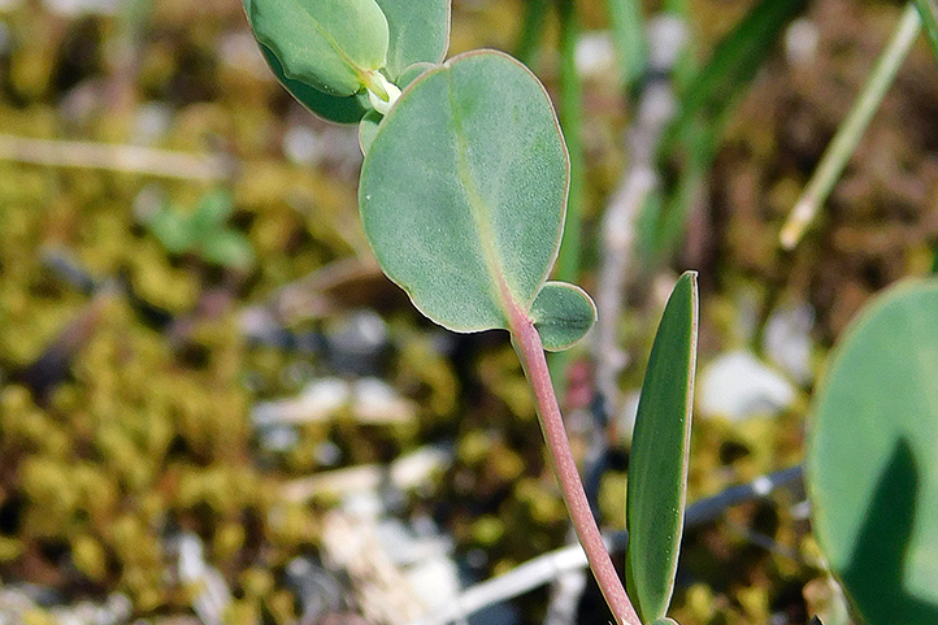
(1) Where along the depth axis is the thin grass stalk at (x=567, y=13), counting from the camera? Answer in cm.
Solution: ~13.0 centimetres
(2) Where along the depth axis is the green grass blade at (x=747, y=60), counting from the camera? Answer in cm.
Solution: ~13.4 centimetres
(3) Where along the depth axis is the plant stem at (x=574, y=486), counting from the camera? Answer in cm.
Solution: ~8.9 centimetres
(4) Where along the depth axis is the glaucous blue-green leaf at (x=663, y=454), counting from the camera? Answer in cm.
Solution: ~8.5 centimetres
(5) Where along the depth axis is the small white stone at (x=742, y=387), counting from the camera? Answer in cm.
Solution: ~14.3 centimetres
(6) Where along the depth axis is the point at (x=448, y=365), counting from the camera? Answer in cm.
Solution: ~15.3 centimetres
